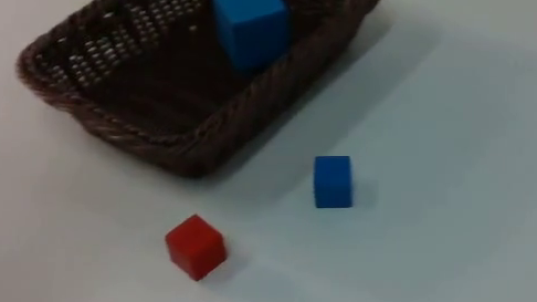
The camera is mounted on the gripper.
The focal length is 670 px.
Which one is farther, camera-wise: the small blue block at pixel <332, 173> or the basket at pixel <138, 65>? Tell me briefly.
It would be the basket.
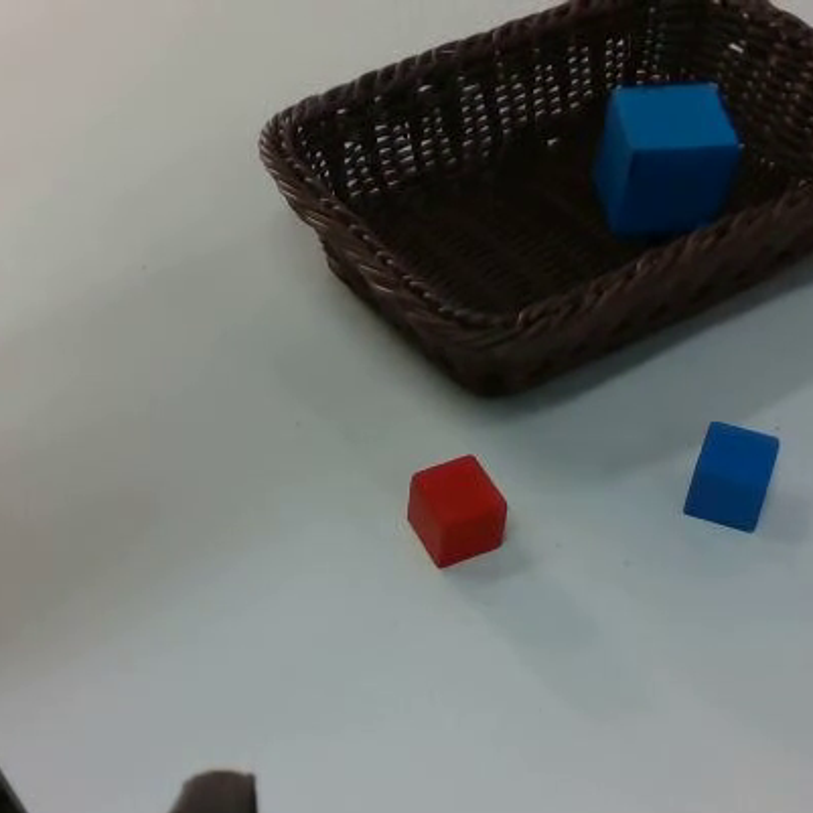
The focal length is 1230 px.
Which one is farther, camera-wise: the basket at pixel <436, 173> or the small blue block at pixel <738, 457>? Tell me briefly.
It would be the basket.
